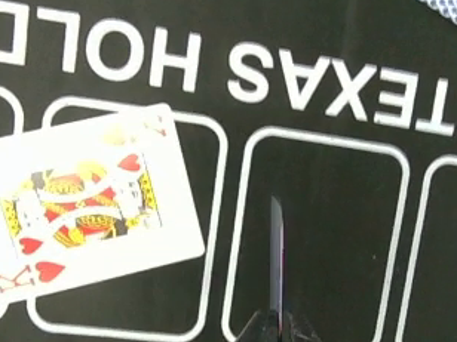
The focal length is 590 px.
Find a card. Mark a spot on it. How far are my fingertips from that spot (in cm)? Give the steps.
Where the fingertips would meet: at (279, 324), depth ≈ 14.9 cm
Card: at (74, 205), depth ≈ 23.0 cm
Forward = object depth - fingertip depth = 23.0 - 14.9 = 8.1 cm
Right of the fingertips ≈ -8.2 cm
Down from the fingertips ≈ -3.7 cm
Distance = √(forward² + right² + down²) = √(8.1² + (-8.2)² + (-3.7)²) = 12.1 cm
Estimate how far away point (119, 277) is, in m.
0.24
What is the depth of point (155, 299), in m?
0.24
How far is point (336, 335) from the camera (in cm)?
25.9
